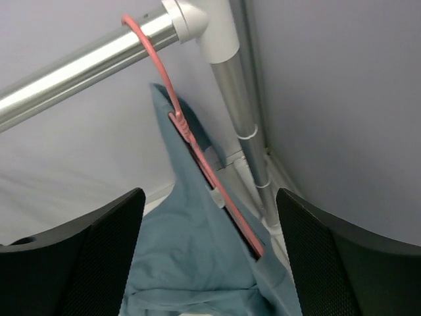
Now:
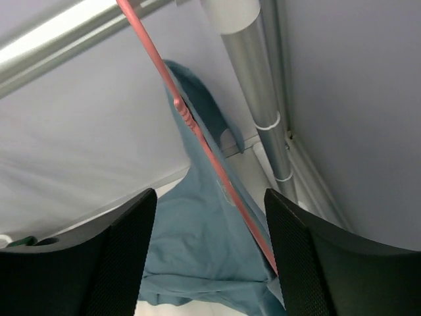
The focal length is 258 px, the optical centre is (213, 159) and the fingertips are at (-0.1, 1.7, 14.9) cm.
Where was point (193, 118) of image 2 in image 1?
[188, 127]
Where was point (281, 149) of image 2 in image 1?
[260, 159]
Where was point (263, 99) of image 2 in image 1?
[243, 113]
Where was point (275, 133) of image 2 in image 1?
[255, 145]
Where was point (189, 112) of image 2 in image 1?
[186, 123]
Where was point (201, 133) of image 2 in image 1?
[195, 141]
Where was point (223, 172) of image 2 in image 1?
[215, 177]
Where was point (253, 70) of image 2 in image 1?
[235, 90]
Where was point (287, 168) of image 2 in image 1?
[265, 176]
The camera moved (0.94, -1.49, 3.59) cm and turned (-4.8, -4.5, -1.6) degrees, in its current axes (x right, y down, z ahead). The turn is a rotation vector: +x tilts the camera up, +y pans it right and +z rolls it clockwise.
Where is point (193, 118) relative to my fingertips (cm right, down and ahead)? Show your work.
Match in image 1: (188, 127)
Lens distortion: small
Corrected for the turn = (188, 127) rotated by (4.8, 4.5, 1.6) degrees = (209, 105)
Shift in x = 209 - 193 = 16 px
Pixels from centre = 209 - 213 = -4 px
Depth = (focal length × move right - pixels from centre × move ahead) / shift = (258 × 0.94 - (-4) × 3.59) / 16 = (242.52 - (-14.36)) / 16 = 256.88 / 16 = 16.1 cm
Right of the camera = (x - centre x) × depth / focal length = (193 - 213) × 16.1 / 258 = -1.2 cm
Down from the camera = (y - centre y) × depth / focal length = (118 - 159) × 16.1 / 258 = -2.6 cm
Offset = (right, down, depth) - fingertips = (-1.2, -2.6, 16.1) - (-0.1, 1.7, 14.9) = (-1.1, -4.3, 1.2) cm
Between the fingers? no
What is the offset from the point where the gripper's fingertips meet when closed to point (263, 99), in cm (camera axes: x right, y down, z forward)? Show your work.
Match in image 1: (243, 113)
Lens distortion: small
Corrected for the turn = (243, 113) rotated by (4.8, 4.5, 1.6) degrees = (266, 91)
Shift in y = 91 - 99 = -8 px, too small to triangulate
Depth by eye ≈ 17.8 cm
Right of the camera = (x - centre x) × depth / focal length = (263 - 213) × 17.8 / 258 = 3.4 cm
Down from the camera = (y - centre y) × depth / focal length = (99 - 159) × 17.8 / 258 = -4.1 cm
Offset = (right, down, depth) - fingertips = (3.4, -4.1, 17.8) - (-0.1, 1.7, 14.9) = (3.5, -5.8, 2.9) cm
Between the fingers? no
